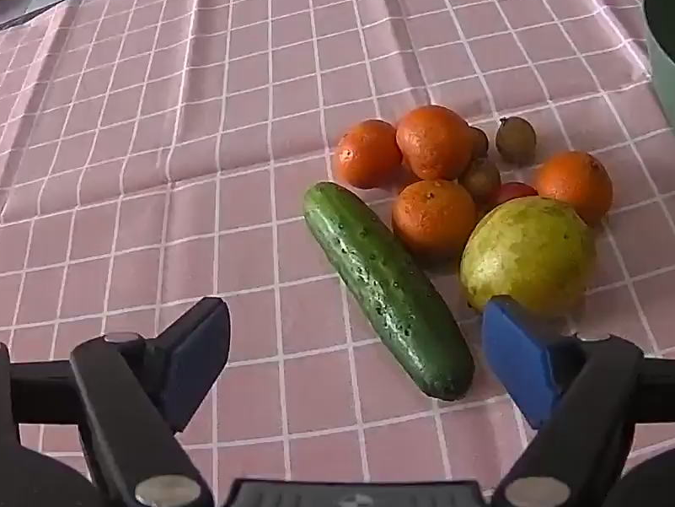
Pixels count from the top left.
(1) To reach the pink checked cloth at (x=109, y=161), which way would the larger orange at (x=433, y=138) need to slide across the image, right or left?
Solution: Left
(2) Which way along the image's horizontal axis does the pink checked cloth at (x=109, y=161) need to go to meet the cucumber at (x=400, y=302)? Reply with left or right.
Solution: Right
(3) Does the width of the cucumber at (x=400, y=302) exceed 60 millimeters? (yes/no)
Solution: No
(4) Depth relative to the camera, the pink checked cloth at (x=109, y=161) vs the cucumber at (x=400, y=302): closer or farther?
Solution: Farther
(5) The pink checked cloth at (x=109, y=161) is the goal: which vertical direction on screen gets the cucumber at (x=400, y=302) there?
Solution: Up
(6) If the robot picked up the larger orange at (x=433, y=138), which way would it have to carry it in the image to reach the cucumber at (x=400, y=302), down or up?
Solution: Down
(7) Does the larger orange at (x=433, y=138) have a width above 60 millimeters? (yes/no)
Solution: No
